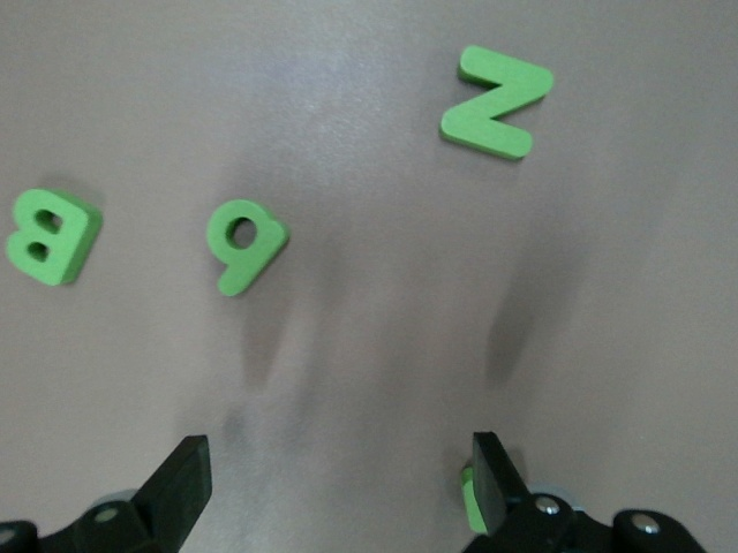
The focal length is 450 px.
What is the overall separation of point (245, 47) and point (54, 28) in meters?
0.064

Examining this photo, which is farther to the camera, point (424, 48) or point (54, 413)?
point (54, 413)

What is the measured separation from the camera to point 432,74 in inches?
5.94

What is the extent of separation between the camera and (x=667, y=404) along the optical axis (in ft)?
0.567

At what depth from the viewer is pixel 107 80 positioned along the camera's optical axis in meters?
0.151

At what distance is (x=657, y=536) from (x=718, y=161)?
131 millimetres

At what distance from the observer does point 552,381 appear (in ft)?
0.561

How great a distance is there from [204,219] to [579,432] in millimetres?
165

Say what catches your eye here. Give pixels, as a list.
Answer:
- green letter (467,499)

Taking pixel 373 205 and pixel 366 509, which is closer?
pixel 373 205

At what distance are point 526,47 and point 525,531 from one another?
145 mm

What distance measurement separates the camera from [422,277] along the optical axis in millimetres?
164

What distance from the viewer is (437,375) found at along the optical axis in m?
0.170

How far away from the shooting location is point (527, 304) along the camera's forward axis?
165 millimetres

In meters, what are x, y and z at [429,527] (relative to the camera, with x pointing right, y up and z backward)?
(0.024, -0.103, -0.182)

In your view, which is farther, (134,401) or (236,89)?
(134,401)

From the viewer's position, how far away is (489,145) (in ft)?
0.487

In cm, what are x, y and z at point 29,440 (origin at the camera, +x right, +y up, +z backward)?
(-13.6, -6.5, -17.5)
